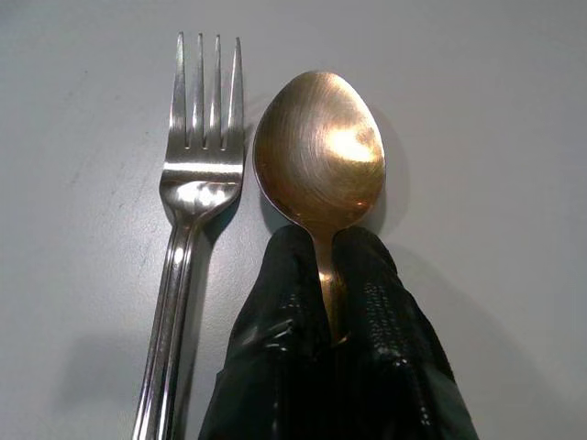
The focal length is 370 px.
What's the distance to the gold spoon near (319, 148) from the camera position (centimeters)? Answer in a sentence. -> Its depth is about 11.3 cm.
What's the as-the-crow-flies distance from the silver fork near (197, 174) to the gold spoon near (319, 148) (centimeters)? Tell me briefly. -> approx 3.8 cm
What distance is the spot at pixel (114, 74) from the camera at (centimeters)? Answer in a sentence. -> I'd say 14.1 cm.
